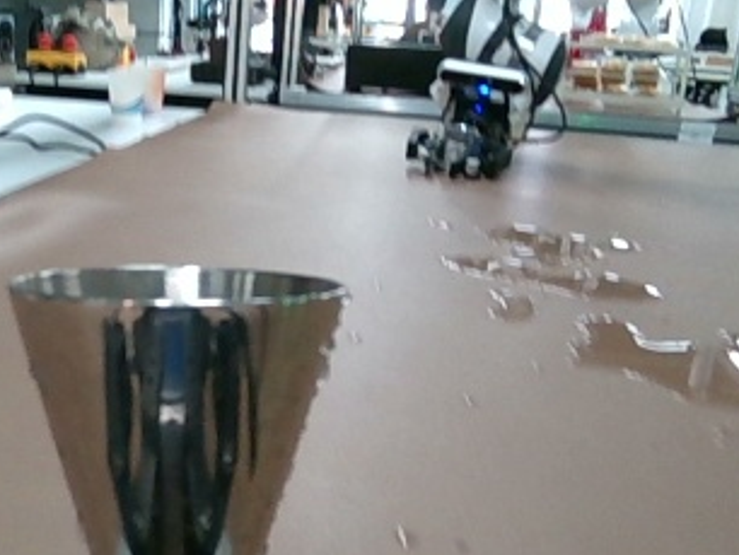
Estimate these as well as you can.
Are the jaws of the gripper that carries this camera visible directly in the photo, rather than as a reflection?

No, not directly.

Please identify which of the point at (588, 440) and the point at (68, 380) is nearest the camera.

the point at (68, 380)

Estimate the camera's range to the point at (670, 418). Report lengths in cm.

about 48.9 cm

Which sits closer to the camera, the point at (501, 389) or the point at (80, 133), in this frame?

the point at (501, 389)

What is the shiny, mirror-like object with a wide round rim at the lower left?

It is a metal cup that narrows towards the bottom.

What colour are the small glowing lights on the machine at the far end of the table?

The small glowing lights are blue.

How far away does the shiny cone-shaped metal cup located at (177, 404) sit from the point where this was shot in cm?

about 10.6 cm

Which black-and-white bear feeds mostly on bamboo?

The giant panda feeds mostly on bamboo.

